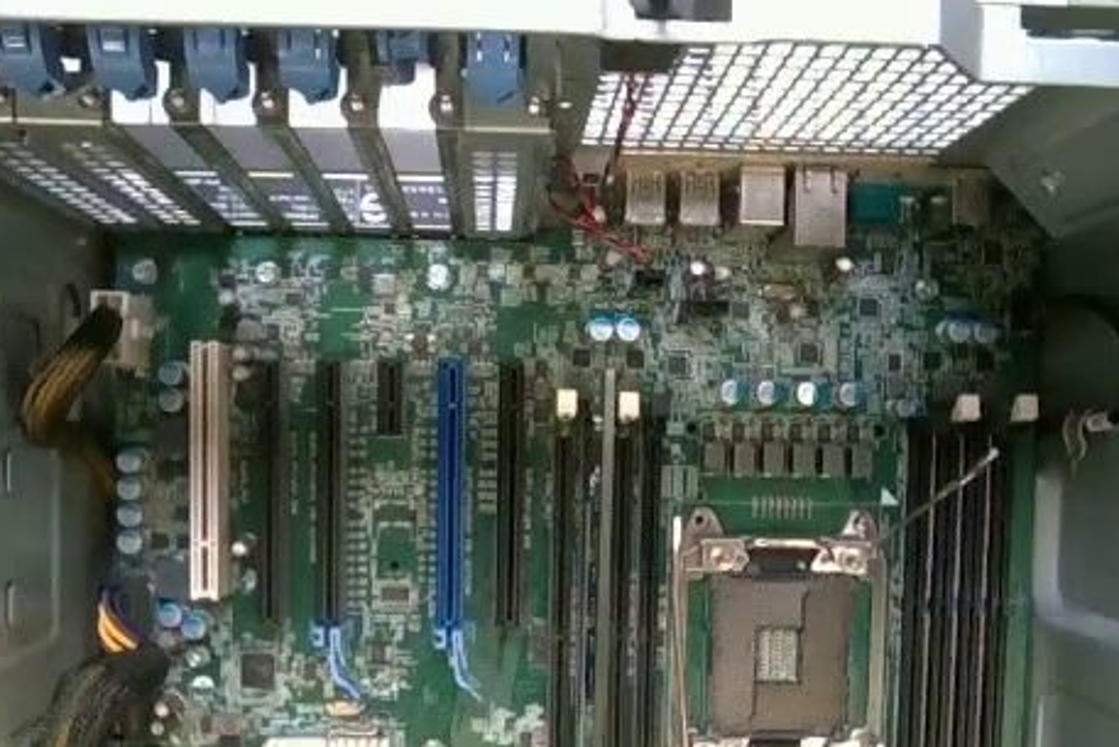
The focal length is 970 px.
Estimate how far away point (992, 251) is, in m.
0.336
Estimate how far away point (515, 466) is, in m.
0.328
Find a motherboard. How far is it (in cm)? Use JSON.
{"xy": [659, 505], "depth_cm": 33.6}
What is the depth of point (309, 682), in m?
0.337
